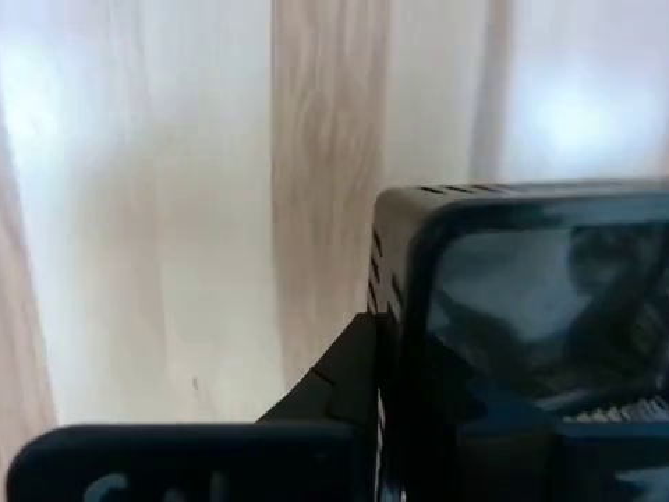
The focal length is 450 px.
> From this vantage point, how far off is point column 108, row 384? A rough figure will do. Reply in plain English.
Point column 108, row 384 sits about 181 mm away.
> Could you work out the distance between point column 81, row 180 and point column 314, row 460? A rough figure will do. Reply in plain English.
Around 155 mm.
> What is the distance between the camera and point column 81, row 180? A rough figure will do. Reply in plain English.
Looks like 158 mm.
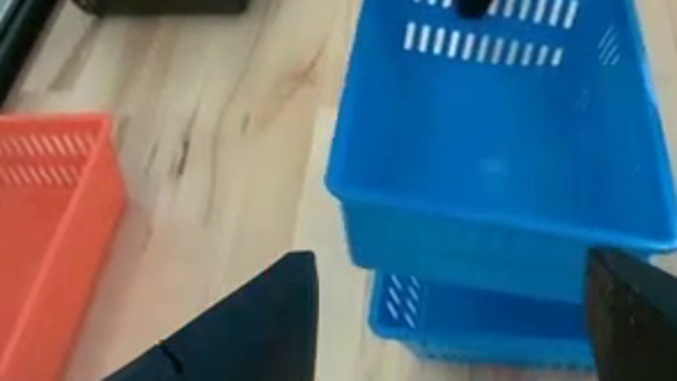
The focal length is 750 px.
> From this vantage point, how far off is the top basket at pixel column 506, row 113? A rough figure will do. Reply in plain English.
The top basket at pixel column 506, row 113 sits about 337 mm away.
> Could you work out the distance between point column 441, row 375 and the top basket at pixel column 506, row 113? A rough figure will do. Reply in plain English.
Around 126 mm.
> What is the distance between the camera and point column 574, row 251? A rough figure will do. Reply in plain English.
Looks like 230 mm.
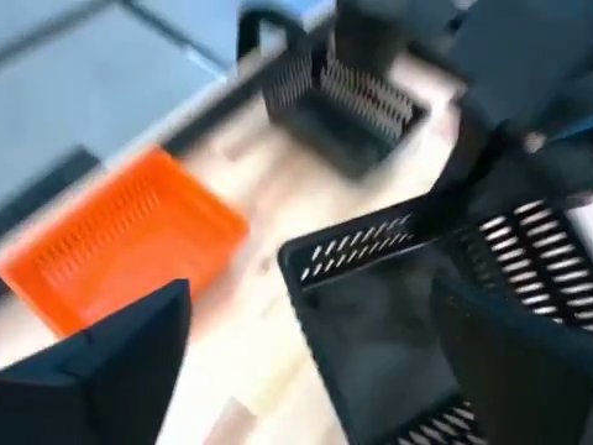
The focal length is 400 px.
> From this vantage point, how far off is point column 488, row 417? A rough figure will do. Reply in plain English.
Point column 488, row 417 sits about 85 mm away.
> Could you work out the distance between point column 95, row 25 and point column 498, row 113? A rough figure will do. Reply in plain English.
Around 1985 mm.
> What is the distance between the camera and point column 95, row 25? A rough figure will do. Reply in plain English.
Looks like 1699 mm.
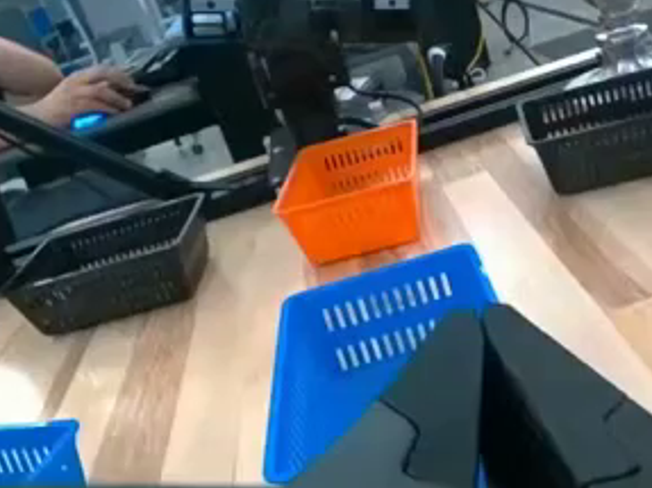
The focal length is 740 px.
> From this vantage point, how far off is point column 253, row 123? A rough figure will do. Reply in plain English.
Point column 253, row 123 sits about 1151 mm away.
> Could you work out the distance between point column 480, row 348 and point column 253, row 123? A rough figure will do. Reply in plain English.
Around 1088 mm.
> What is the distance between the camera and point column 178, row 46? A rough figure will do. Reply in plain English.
Looks like 1181 mm.
